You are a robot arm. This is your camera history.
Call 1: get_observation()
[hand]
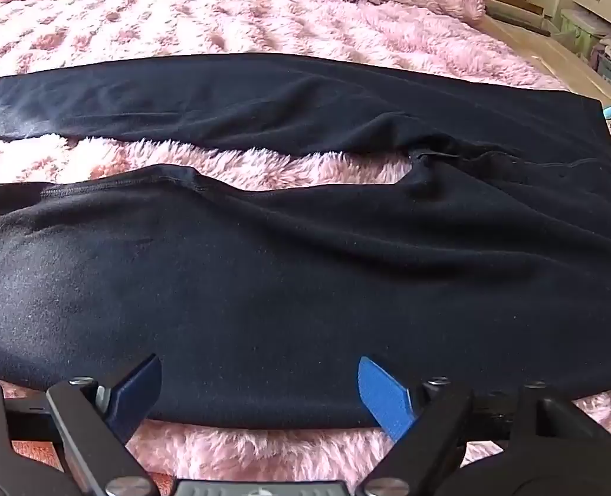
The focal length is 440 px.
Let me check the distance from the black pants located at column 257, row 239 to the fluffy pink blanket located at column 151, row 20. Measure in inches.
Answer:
20.7 inches
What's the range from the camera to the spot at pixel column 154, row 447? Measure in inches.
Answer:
7.6 inches
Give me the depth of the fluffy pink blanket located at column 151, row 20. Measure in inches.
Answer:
23.9 inches
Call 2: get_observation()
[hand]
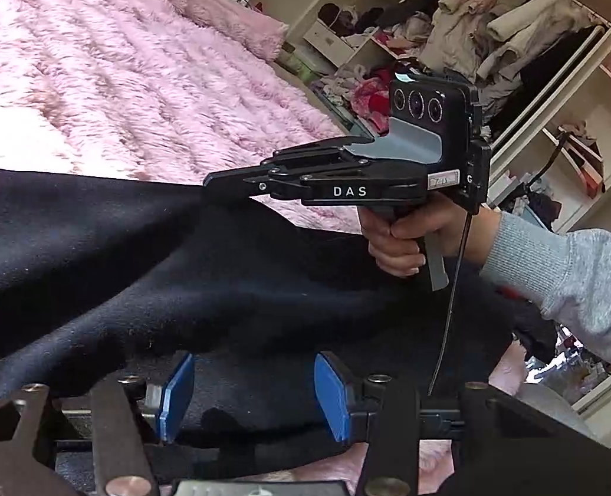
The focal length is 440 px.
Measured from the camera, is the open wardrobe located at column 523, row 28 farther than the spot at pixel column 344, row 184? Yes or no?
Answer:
yes
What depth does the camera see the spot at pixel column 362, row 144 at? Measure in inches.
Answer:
13.2 inches
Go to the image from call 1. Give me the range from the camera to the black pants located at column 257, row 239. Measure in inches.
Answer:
11.3 inches
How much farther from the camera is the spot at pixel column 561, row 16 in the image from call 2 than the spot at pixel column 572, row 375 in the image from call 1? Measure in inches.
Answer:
61.1 inches
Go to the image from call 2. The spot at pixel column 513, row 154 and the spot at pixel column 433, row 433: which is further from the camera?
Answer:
the spot at pixel column 513, row 154
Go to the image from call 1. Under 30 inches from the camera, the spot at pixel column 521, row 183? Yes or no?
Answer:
yes
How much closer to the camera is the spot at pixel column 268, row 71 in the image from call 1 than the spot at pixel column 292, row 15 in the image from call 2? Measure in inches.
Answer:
88.7 inches
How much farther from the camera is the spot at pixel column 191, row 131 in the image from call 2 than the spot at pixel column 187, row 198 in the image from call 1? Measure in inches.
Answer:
4.2 inches
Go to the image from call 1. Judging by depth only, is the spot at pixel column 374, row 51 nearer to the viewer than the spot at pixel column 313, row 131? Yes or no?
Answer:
no
